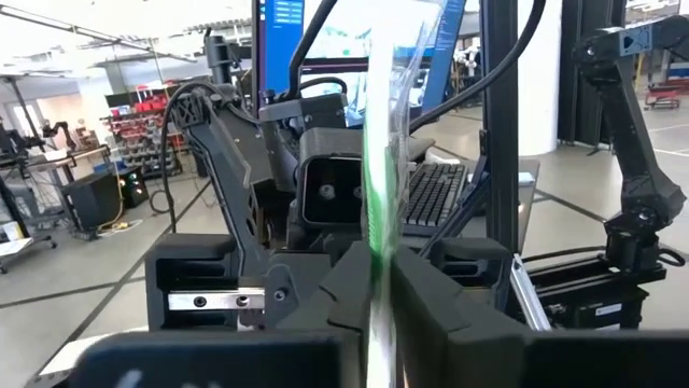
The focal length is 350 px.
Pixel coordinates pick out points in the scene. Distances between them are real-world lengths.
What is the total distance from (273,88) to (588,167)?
4150 millimetres

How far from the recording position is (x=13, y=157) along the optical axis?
3.242 metres

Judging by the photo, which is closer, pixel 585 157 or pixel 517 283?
pixel 517 283

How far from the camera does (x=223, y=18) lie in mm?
4717

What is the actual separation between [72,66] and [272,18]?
514.5cm

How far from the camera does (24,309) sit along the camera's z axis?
8.103 ft

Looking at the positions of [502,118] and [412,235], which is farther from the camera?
[412,235]

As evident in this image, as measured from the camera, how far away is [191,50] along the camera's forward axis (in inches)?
187.02

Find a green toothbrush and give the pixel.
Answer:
(377,162)

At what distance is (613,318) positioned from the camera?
56.6 centimetres

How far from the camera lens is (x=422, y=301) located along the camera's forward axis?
0.071 m

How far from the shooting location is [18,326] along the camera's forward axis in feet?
7.506

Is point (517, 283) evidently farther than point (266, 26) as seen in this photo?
No

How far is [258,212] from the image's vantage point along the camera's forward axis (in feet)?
0.941

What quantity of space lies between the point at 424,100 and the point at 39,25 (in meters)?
5.228

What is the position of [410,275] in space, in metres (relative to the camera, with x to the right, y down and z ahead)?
(0.015, 0.019, 0.083)

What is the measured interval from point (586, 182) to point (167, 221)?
4.370 meters

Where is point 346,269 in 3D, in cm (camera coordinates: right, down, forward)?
(0.0, 1.8, 8.6)
